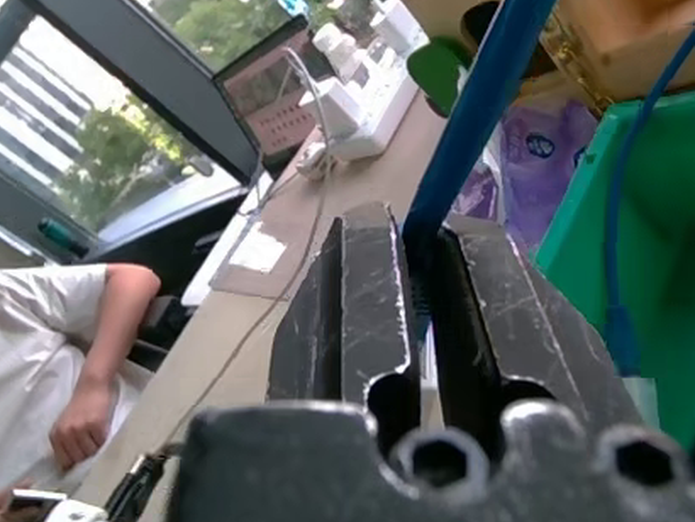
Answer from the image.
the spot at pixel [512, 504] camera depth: 4.8 centimeters
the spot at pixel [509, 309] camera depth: 7.3 centimeters
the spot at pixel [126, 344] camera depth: 116.7 centimeters
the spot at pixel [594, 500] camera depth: 4.8 centimeters
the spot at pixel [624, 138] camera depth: 30.0 centimeters
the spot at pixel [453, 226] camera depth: 9.1 centimeters
